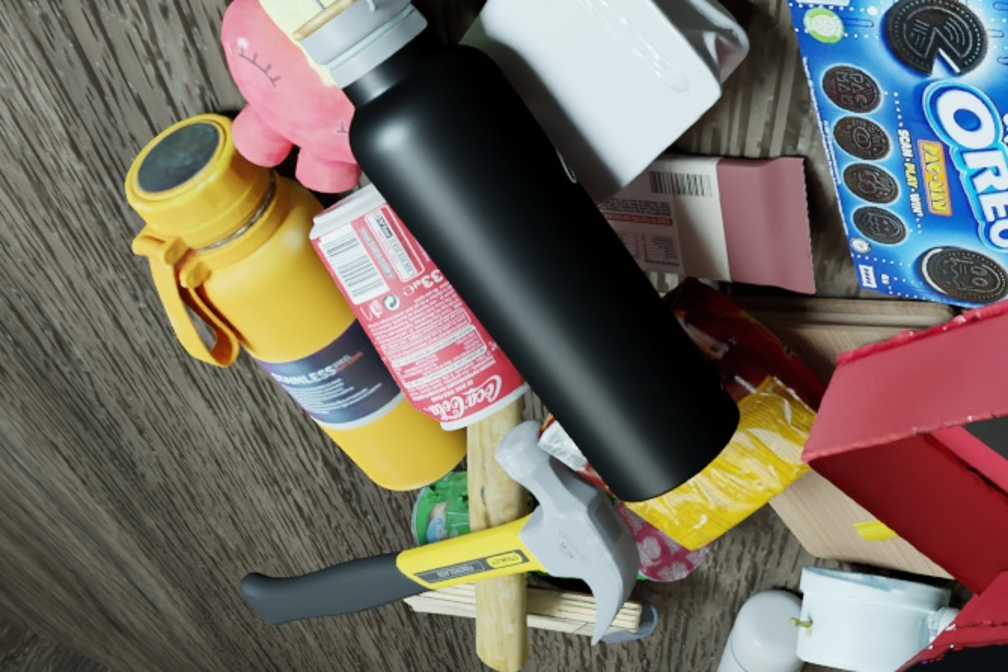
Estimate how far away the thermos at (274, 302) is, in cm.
71.1
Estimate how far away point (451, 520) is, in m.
0.80
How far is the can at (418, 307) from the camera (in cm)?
59.6
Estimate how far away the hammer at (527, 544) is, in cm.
77.9
